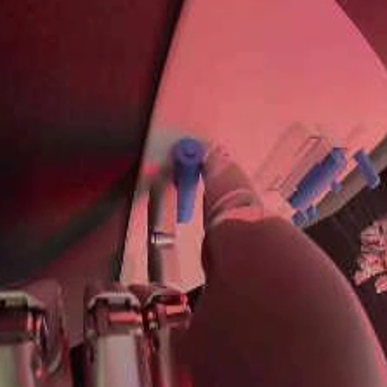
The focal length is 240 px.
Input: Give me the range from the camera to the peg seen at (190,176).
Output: 0.127 meters
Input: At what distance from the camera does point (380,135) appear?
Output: 0.302 meters
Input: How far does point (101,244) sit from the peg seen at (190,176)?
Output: 0.073 meters
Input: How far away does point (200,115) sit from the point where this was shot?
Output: 0.118 meters
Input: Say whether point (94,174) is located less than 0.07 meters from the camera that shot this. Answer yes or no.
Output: no
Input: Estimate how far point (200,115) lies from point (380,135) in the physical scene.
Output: 0.347 meters
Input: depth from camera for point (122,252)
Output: 0.173 meters
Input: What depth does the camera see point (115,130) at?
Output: 0.098 meters
